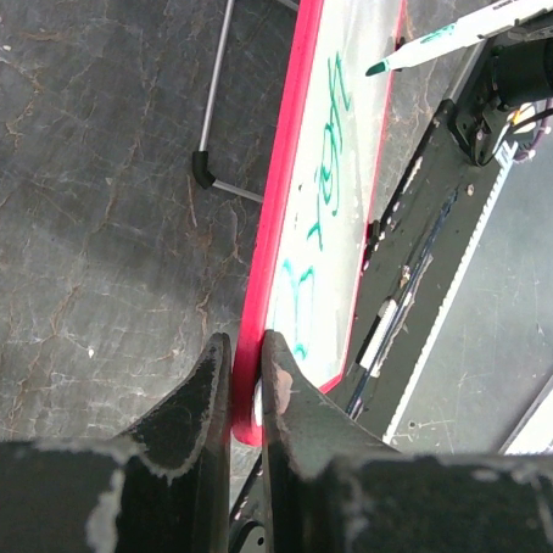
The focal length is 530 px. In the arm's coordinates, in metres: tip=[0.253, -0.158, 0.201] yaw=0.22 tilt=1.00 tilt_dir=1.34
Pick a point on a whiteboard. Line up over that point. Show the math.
Whiteboard: at (314, 127)
Where the gripper would land: (64, 303)
Error right in the picture ≈ 0.021 m
Error up in the picture ≈ 0.063 m
Picture right, in the arm's axes = (cos(yaw), sin(yaw)) = (cos(0.22), sin(0.22)) = (0.976, 0.218)
Picture up, in the arm's axes = (-sin(yaw), cos(yaw)) = (-0.218, 0.976)
Move = error right × picture right + error up × picture up = 0.021 × (0.976, 0.218) + 0.063 × (-0.218, 0.976) = (0.007, 0.066) m
Target = tip + move = (0.253, -0.158) + (0.007, 0.066) = (0.260, -0.092) m
Length of the move = √(0.007² + 0.066²) = 0.066 m
Lined up before moving (within 0.02 m)? 0.066 ≥ 0.02, so no
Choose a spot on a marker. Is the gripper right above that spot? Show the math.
Marker: at (519, 7)
Where the gripper would land: (64, 303)
Error right in the picture ≈ 0.094 m
Error up in the picture ≈ 0.108 m
Picture right, in the arm's axes = (cos(yaw), sin(yaw)) = (cos(0.22), sin(0.22)) = (0.976, 0.218)
Picture up, in the arm's axes = (-sin(yaw), cos(yaw)) = (-0.218, 0.976)
Move = error right × picture right + error up × picture up = 0.094 × (0.976, 0.218) + 0.108 × (-0.218, 0.976) = (0.068, 0.126) m
Target = tip + move = (0.253, -0.158) + (0.068, 0.126) = (0.321, -0.032) m
Length of the move = √(0.068² + 0.126²) = 0.143 m
Lined up (within 0.02 m)? 0.143 ≥ 0.02, so no
